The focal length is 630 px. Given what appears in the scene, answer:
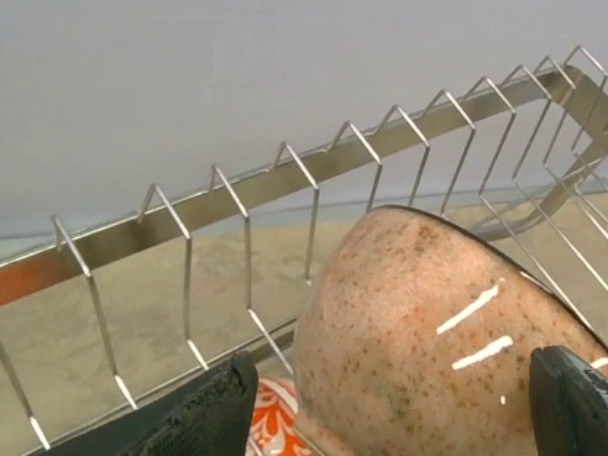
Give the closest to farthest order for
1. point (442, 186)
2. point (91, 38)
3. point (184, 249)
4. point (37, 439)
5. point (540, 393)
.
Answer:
point (540, 393) < point (91, 38) < point (37, 439) < point (184, 249) < point (442, 186)

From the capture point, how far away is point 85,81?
0.54 m

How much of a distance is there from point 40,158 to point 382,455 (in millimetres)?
511

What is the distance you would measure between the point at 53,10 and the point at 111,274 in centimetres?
25.5

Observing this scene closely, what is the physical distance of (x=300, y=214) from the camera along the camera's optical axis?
2.392ft

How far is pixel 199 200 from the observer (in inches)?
10.34

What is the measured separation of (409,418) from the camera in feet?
0.50

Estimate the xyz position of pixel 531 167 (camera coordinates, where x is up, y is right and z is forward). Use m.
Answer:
(0.082, 0.302, 0.802)

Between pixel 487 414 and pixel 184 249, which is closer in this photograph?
pixel 487 414

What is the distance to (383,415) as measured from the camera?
0.15 metres

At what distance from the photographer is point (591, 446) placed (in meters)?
0.10

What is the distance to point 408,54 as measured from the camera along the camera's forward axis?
58.8 centimetres

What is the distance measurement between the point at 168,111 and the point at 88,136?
6.9 centimetres

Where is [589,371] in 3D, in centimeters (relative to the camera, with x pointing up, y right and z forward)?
(-2.9, 5.7, 11.7)

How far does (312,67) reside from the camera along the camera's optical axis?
22.72 inches

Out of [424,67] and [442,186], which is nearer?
[424,67]

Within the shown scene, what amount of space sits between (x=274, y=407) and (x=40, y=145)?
0.29 meters

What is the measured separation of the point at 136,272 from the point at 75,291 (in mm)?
55

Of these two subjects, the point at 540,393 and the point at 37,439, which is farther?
the point at 37,439

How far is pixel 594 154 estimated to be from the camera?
37.7cm

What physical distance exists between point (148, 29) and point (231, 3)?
0.07m

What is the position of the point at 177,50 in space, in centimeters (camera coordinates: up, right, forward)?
(14.0, -9.6, 53.3)

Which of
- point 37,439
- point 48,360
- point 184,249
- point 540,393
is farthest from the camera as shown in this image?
point 184,249
